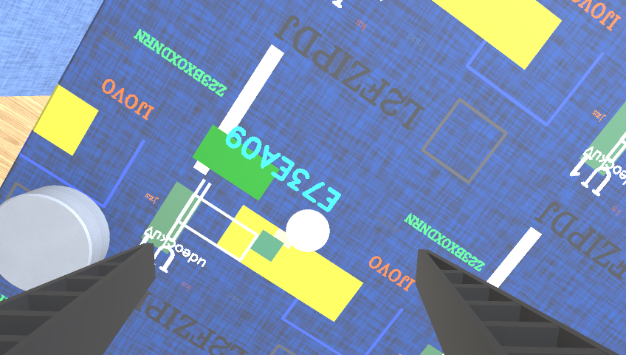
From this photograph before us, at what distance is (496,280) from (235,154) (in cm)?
17.4

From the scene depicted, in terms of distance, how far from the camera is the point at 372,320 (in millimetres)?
269

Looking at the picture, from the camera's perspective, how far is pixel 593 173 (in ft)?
0.822

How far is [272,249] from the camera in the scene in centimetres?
26.1

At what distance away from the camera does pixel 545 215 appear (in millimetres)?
256

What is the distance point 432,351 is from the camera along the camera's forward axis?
27.3 cm

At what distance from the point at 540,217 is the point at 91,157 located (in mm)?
264

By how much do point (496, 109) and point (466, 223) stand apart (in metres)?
0.068

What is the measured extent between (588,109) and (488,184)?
0.223ft

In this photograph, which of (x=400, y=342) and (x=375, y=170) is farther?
(x=400, y=342)

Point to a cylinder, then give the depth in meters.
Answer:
(49, 235), 0.236 meters

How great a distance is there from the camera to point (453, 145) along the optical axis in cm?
24.8

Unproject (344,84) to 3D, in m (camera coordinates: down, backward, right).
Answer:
(-0.052, -0.242, 0.017)

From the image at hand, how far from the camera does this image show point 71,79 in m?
0.242

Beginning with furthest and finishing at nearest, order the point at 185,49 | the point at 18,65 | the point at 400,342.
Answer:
1. the point at 18,65
2. the point at 400,342
3. the point at 185,49

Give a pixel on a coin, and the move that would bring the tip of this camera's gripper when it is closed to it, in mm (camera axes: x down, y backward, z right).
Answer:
(307, 230), offset (-1, -93, 7)

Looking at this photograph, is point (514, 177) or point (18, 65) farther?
point (18, 65)

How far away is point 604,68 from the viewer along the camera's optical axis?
23.9 centimetres

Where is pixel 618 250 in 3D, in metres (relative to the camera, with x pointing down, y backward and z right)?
(0.043, -0.259, 0.182)
